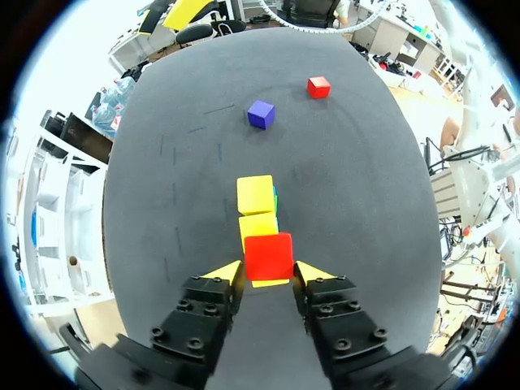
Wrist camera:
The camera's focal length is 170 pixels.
Question: With the camera as the reference point, is the yellow cube located at [255, 192] farther or closer than the purple cube located at [261, 113]?
Options: closer | farther
Answer: closer

Question: Would the red cube located at [268, 255] be narrow enough for fingers opened to 2.8 in?
Options: No | Yes
Answer: Yes

Question: With respect to the camera, is the red cube located at [268, 255] moved farther or closer when it's brought to the purple cube located at [261, 113]?
Options: closer | farther
Answer: farther

Question: Is the yellow cube located at [255, 192] narrow enough to fit between fingers with a 0.5 in opening?
Options: Yes | No
Answer: No

Question: Measured from the yellow cube located at [255, 192], is the red cube located at [268, 255] up or down in the camera frame?
Options: down | up
Answer: down

Question: In the image, does the yellow cube located at [255, 192] appear up or down from the purple cube located at [261, 113]?
Options: up | down
Answer: down

